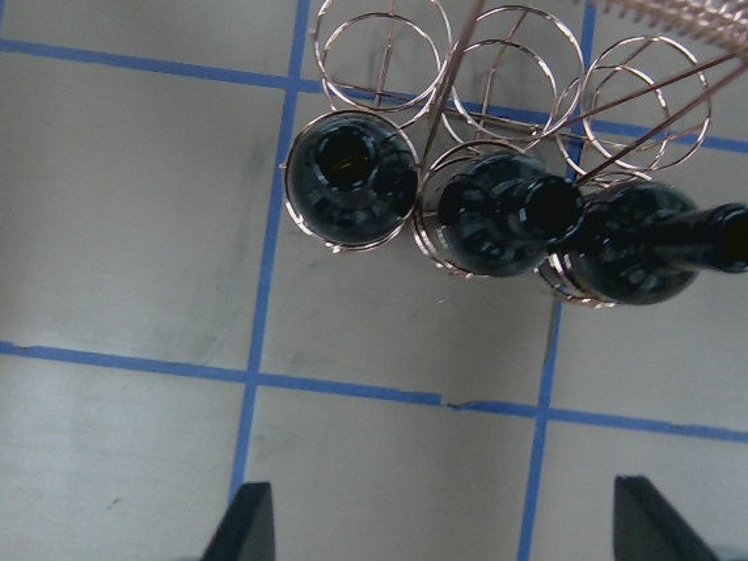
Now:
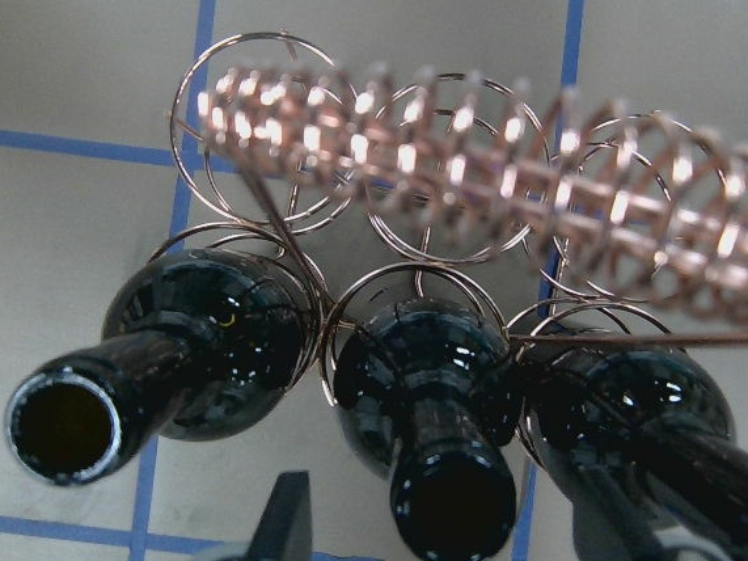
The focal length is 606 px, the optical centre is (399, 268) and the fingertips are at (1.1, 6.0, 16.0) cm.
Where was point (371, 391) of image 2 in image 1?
[470, 206]
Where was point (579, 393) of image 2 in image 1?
[603, 217]
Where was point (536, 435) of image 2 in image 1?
[572, 256]
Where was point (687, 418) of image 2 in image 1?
[674, 212]
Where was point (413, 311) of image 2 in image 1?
[490, 157]
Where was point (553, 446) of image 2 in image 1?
[588, 256]
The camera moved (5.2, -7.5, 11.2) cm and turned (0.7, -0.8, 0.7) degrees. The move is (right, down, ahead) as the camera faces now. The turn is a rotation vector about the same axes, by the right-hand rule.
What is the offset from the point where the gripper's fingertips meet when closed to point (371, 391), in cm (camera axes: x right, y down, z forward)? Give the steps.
In image 1: (470, 206)
Lens distortion: small
Without the rotation = (470, 206) rotated by (-0.7, 0.8, -0.7) degrees = (478, 212)
Parallax in y = 212 - 391 = -179 px
Pixels from centre = 212 - 268 = -56 px
Depth = (focal length · move down - pixels from centre · move ahead) / parallax = (606 · (-7.5) - (-56) · 11.2) / (-179) = (-4545 - (-627.2)) / (-179) = -3917.8 / (-179) = 21.9 cm
Right of the camera = (x - centre x) · depth / focal length = (371 - 399) · 21.9 / 606 = -1.0 cm
Down from the camera = (y - centre y) · depth / focal length = (391 - 268) · 21.9 / 606 = 4.4 cm
Offset = (right, down, depth) - fingertips = (-1.0, 4.4, 21.9) - (1.1, 6.0, 16.0) = (-2.1, -1.6, 5.9) cm
Between the fingers? no
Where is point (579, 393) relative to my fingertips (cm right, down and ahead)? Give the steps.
In image 1: (603, 217)
Lens distortion: small
Without the rotation = (603, 217) rotated by (-0.7, 0.8, -0.7) degrees = (612, 222)
Parallax in y = 222 - 393 = -171 px
Pixels from centre = 222 - 268 = -46 px
Depth = (focal length · move down - pixels from centre · move ahead) / parallax = (606 · (-7.5) - (-46) · 11.2) / (-171) = (-4545 - (-515.2)) / (-171) = -4029.8 / (-171) = 23.6 cm
Right of the camera = (x - centre x) · depth / focal length = (579 - 399) · 23.6 / 606 = 7.0 cm
Down from the camera = (y - centre y) · depth / focal length = (393 - 268) · 23.6 / 606 = 4.9 cm
Offset = (right, down, depth) - fingertips = (7.0, 4.9, 23.6) - (1.1, 6.0, 16.0) = (5.9, -1.1, 7.6) cm
Between the fingers? no
